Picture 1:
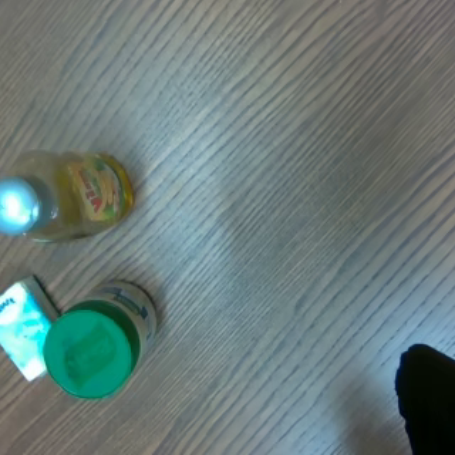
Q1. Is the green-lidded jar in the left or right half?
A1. left

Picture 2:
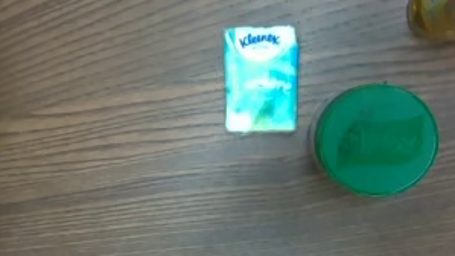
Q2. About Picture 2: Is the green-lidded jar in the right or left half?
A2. right

